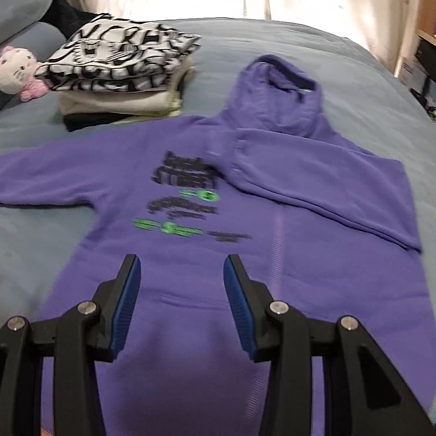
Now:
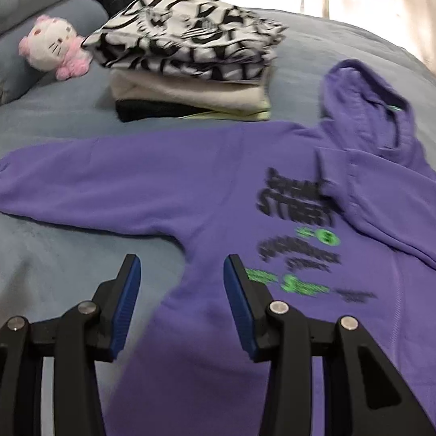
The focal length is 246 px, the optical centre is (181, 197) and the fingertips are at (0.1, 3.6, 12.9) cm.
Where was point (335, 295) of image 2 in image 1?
[208, 236]
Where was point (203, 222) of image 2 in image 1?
[109, 190]
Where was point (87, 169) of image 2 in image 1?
[40, 166]
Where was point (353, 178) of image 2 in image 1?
[239, 150]
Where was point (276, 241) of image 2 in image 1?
[163, 200]
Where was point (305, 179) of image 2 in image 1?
[197, 156]
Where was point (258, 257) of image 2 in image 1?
[146, 211]
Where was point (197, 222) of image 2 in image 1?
[106, 191]
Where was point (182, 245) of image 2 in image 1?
[95, 207]
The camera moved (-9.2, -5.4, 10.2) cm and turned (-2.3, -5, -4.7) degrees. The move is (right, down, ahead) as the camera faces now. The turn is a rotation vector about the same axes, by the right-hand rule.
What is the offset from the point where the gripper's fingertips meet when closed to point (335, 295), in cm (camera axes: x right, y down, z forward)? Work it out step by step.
In image 1: (208, 236)
Lens distortion: too large to triangulate
Depth by eye ~ 18.7 cm
Right of the camera ~ 14.6 cm
Down from the camera ~ 9.3 cm
Offset = (right, down, depth) - fingertips = (14.6, 9.3, 18.7) - (0.1, 3.6, 12.9) = (14.5, 5.7, 5.8) cm
Between the fingers? no
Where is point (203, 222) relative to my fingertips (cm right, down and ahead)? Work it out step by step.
In image 1: (109, 190)
Lens distortion: small
Corrected for the turn = (109, 190) rotated by (2.3, 5, 4.7) degrees = (133, 175)
Parallax in x = 133 - 203 = -70 px
Pixels from centre = 133 - 181 = -48 px
Depth = (focal length * move right - pixels from centre * move ahead) / parallax = (246 * (-9.2) - (-48) * 10.2) / (-70) = (-2263.2 - (-489.6)) / (-70) = -1773.6 / (-70) = 25.3 cm
Right of the camera = (x - centre x) * depth / focal length = (203 - 181) * 25.3 / 246 = 2.3 cm
Down from the camera = (y - centre y) * depth / focal length = (222 - 197) * 25.3 / 246 = 2.6 cm
Offset = (right, down, depth) - fingertips = (2.3, 2.6, 25.3) - (0.1, 3.6, 12.9) = (2.2, -1.0, 12.4) cm
Between the fingers? no
